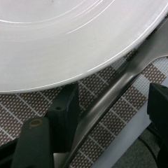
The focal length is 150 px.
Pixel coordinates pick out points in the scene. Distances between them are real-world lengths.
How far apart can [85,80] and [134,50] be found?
0.142ft

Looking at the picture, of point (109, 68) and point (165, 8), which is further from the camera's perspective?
point (109, 68)

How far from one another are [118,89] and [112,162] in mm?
55

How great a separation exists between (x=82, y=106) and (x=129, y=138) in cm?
4.4

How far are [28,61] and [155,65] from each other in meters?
0.089

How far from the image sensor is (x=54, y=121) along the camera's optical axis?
0.069 metres

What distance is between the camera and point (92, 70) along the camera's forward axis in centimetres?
8.1

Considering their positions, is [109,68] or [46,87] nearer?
[46,87]

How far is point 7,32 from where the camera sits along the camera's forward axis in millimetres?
104

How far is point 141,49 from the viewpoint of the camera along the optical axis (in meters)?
0.111

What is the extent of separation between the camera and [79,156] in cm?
11.4

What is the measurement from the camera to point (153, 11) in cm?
8.2

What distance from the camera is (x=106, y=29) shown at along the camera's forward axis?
0.091 metres

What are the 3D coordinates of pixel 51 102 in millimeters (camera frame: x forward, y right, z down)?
(115, -23, 14)

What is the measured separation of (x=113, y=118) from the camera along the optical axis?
0.113 meters

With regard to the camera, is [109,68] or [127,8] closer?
[127,8]

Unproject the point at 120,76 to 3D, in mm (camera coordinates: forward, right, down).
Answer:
(111, 27, -5)
